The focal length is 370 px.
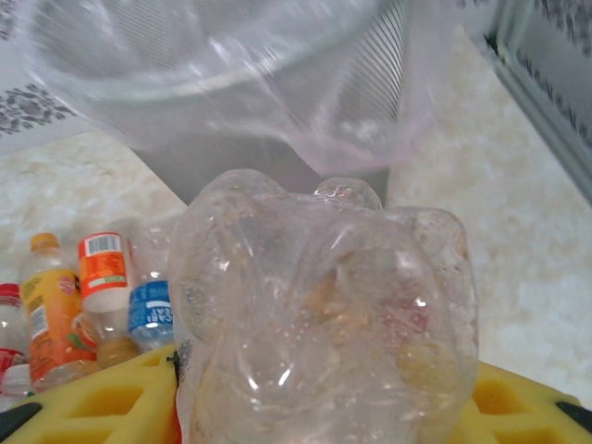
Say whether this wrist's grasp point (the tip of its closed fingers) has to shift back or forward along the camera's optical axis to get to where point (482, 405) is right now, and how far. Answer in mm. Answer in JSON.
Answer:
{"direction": "back", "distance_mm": 23}

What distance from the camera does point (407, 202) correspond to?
432mm

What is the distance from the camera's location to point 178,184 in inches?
10.52

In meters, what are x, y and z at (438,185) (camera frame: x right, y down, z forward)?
(0.171, -0.048, 0.435)

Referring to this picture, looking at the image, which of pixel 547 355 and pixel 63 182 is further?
pixel 63 182

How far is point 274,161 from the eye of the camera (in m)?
0.229

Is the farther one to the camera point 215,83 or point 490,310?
point 490,310

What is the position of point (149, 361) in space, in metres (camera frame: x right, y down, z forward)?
(-0.032, 0.030, 0.080)

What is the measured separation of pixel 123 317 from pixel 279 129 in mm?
317

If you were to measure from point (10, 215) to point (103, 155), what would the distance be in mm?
165

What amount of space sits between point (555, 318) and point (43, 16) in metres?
0.482

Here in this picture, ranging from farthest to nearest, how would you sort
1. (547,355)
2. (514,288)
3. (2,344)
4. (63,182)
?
(63,182), (2,344), (514,288), (547,355)

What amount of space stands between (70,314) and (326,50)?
1.265 feet

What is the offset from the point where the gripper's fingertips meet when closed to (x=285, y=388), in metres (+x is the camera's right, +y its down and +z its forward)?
(-0.002, -0.009, -0.036)

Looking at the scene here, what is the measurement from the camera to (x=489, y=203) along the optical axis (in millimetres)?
410

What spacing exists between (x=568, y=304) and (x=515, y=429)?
0.363 meters

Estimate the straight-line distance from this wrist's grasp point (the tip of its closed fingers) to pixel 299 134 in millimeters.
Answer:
119

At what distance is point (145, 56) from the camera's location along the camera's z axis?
0.310 metres

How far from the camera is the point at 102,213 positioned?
20.51 inches

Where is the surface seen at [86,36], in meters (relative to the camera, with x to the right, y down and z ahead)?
(-0.152, -0.137, 0.260)

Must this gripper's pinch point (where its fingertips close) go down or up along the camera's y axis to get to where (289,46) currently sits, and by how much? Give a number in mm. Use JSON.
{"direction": "up", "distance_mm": 111}

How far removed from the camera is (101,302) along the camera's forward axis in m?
0.393

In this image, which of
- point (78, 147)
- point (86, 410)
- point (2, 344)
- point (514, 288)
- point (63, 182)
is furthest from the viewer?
point (78, 147)

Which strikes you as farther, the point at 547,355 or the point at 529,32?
the point at 529,32

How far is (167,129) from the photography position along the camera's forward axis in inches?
7.15

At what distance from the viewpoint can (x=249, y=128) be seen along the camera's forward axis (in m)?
0.178

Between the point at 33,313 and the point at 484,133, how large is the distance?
56.7 cm
